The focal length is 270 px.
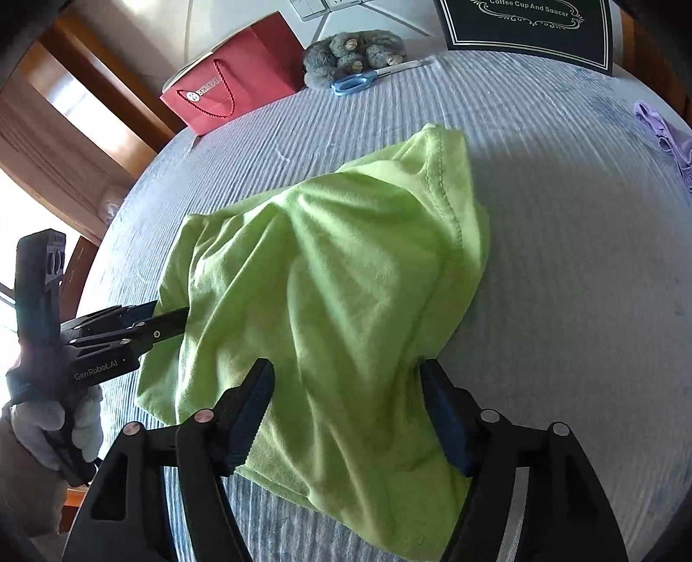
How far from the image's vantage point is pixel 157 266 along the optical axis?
28.3 centimetres

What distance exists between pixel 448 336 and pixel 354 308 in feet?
0.15

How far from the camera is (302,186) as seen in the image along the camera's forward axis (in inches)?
5.55

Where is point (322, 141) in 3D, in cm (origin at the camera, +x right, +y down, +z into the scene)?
(-2.1, -15.0, 23.3)

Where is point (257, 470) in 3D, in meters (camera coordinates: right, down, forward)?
(-0.047, 0.098, 0.118)

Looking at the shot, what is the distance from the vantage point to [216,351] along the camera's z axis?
143mm

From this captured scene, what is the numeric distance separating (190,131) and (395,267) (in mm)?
749

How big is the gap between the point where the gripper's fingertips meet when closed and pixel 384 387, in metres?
0.03

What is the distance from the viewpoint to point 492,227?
13.4cm

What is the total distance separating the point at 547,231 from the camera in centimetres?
11.9

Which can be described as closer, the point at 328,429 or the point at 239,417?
the point at 239,417

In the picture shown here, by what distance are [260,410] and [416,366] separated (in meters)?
0.07

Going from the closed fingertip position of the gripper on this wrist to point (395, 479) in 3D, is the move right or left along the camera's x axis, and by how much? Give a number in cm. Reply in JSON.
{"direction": "right", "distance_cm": 2.0}

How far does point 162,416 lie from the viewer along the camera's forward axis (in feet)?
0.53

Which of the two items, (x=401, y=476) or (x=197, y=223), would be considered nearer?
(x=401, y=476)

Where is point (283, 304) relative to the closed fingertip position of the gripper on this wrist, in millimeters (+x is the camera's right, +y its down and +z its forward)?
(-33, -31, 7)

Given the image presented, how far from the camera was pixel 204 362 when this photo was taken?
5.62 inches

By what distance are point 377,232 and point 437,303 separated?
0.139ft

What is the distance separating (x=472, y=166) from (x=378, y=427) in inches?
6.78

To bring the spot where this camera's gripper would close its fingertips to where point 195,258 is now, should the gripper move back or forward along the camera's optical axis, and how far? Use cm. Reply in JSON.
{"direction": "forward", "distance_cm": 6.4}

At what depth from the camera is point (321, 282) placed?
0.415 ft

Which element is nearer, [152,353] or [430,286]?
[430,286]

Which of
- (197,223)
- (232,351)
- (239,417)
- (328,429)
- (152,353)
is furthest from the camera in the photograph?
(197,223)

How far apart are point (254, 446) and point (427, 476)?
0.09 m

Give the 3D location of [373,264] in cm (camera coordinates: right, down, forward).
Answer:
(1.3, -1.3, 11.6)

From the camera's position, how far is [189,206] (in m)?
0.30

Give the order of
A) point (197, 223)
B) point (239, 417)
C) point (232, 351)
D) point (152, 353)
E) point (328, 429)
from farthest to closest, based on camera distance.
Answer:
point (197, 223) > point (152, 353) > point (232, 351) > point (328, 429) > point (239, 417)
